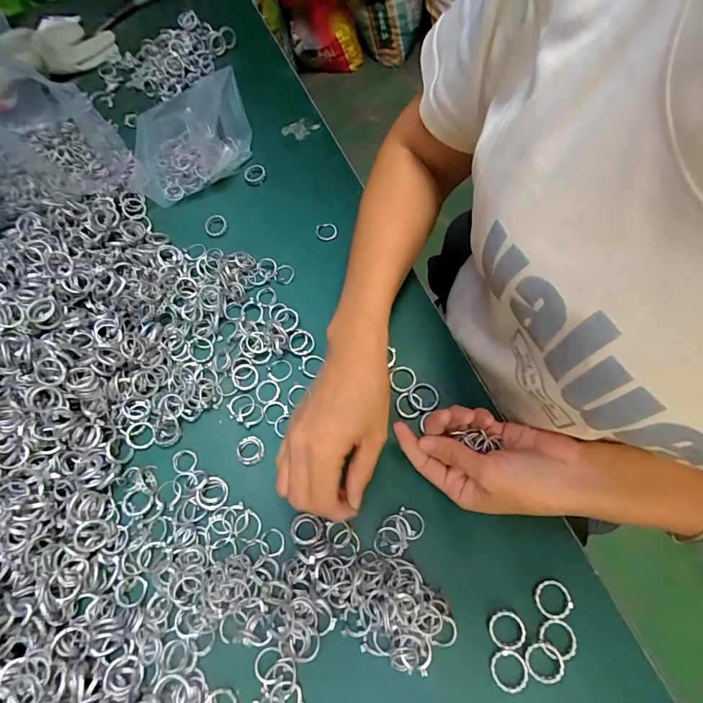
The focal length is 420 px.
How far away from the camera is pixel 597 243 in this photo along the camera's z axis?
0.641ft

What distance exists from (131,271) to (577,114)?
38.9 cm

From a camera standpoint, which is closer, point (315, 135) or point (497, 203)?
point (497, 203)

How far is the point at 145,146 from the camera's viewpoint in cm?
48.7

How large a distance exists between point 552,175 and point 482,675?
0.329m

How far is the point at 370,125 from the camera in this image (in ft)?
5.381

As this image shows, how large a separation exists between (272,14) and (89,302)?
1.750 meters

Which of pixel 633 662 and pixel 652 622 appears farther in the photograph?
pixel 652 622

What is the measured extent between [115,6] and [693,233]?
2.535ft

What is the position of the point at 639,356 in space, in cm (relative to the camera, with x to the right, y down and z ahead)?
(13.2, 0.2, 19.1)

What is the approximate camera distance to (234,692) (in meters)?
0.289

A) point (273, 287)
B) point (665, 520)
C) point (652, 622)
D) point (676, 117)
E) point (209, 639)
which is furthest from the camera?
point (652, 622)

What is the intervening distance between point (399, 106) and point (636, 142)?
1.775 meters

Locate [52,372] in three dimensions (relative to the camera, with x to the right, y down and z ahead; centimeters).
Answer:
(-24.4, 1.7, 34.2)

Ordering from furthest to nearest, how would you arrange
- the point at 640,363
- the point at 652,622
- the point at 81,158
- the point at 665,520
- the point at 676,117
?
the point at 652,622 → the point at 81,158 → the point at 665,520 → the point at 640,363 → the point at 676,117

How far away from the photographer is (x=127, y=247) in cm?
42.8

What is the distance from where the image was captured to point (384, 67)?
67.00 inches

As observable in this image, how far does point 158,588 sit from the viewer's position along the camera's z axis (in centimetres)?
31.4

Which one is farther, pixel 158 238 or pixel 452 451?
pixel 158 238

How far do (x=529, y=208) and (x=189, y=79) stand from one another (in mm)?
528

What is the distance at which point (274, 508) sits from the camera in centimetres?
33.5

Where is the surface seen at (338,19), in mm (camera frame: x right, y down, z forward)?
(-51, -1261, 1590)

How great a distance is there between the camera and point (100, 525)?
1.069 ft
